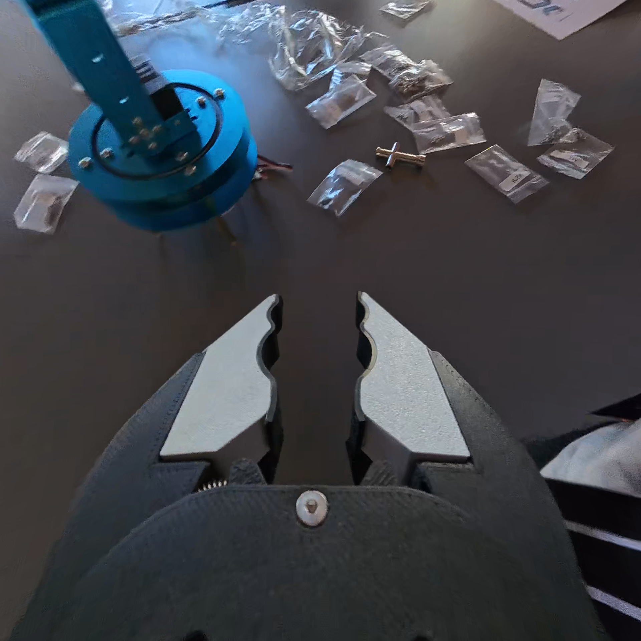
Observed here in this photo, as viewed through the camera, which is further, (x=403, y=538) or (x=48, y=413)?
(x=48, y=413)

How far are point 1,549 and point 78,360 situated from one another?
0.122 m

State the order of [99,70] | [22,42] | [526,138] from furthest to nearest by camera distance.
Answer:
1. [22,42]
2. [526,138]
3. [99,70]

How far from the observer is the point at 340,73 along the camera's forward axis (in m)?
0.298

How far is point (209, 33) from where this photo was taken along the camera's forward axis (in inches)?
13.27

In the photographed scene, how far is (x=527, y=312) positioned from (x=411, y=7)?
406 mm

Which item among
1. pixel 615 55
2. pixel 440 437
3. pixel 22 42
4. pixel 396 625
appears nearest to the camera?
pixel 396 625

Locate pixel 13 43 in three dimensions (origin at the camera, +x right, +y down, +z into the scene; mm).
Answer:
(-404, -365, 354)

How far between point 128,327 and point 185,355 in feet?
0.185

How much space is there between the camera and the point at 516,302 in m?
0.205

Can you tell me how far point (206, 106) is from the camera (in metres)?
0.185

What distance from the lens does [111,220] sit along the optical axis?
0.252 metres

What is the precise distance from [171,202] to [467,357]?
0.736 feet

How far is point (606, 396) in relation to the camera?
181mm

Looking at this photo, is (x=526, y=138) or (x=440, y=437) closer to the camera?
(x=440, y=437)

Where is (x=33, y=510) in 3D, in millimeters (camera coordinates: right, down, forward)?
(-189, 126, 177)

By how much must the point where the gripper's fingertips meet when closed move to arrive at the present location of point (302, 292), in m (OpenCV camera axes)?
(-0.014, -0.008, 0.065)

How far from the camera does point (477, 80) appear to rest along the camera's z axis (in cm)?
28.6

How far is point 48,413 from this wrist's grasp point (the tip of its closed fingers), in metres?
0.220

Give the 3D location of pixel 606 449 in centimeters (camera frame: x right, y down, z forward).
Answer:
(17.3, 7.8, 16.2)

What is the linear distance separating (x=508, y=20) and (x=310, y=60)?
23.7cm

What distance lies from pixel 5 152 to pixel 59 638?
1.481 ft

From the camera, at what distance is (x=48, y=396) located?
0.202 m

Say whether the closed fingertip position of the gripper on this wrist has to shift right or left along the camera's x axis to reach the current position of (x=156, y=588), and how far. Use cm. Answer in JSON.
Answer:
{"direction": "left", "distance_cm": 2.5}

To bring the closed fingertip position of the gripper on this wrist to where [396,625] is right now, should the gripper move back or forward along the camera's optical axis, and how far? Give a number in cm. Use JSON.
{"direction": "back", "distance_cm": 11.5}

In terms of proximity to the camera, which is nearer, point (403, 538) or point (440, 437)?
point (403, 538)

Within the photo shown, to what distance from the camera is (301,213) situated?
24.3cm
